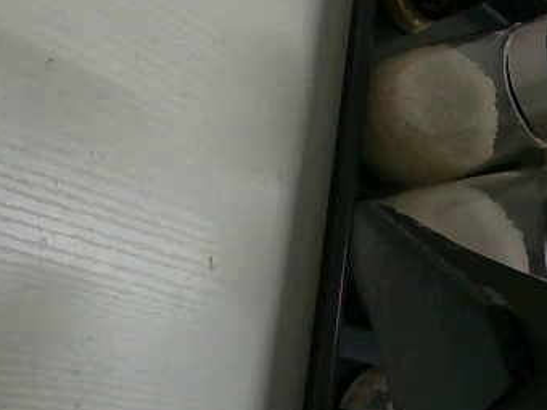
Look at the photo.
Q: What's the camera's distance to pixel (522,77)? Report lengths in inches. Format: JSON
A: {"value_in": 9.5}
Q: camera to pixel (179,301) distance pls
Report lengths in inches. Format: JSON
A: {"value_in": 8.9}
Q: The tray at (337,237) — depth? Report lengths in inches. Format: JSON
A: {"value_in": 10.4}
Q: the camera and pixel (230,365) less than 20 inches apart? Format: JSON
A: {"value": true}
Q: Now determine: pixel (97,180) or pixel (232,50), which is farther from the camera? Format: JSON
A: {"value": "pixel (232,50)"}
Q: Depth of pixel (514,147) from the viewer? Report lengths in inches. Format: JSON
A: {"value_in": 10.4}
